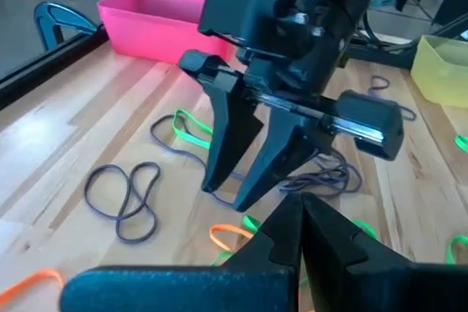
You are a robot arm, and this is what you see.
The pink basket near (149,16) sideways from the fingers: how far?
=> 0.183 meters to the left
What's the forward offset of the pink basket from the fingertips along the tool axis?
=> 0.340 meters
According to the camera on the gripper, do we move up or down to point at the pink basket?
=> up
